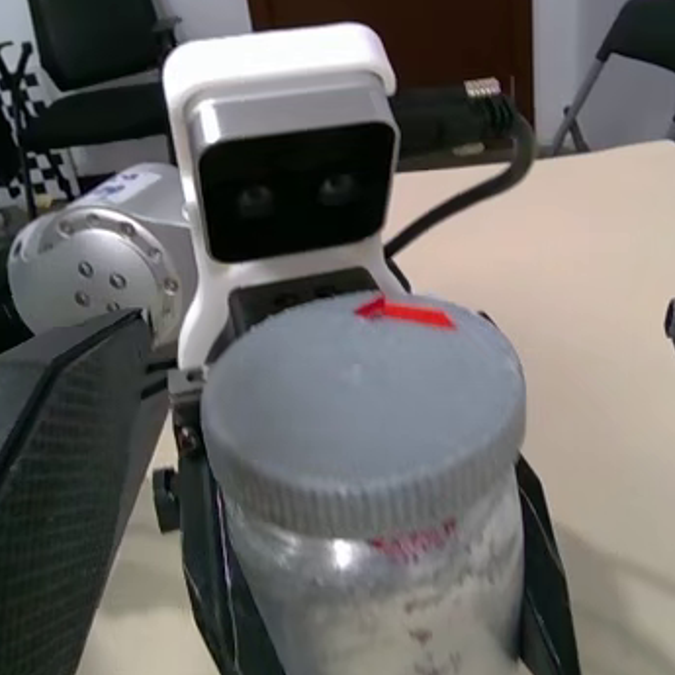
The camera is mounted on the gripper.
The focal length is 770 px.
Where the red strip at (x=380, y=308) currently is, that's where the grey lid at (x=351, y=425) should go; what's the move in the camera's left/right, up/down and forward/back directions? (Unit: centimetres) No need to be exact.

right 0, up 1, forward 3

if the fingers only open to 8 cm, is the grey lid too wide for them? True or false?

false

